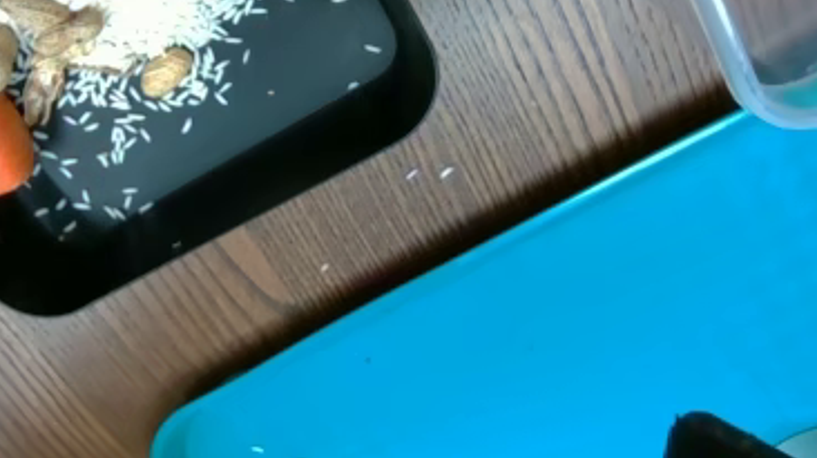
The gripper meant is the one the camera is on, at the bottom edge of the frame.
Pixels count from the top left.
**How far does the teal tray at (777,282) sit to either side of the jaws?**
19.8 centimetres right

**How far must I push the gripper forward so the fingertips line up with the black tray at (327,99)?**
19.3 centimetres

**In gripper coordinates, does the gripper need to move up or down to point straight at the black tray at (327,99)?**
down

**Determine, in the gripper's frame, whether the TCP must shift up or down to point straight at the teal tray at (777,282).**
down

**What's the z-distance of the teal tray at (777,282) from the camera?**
31.1 centimetres

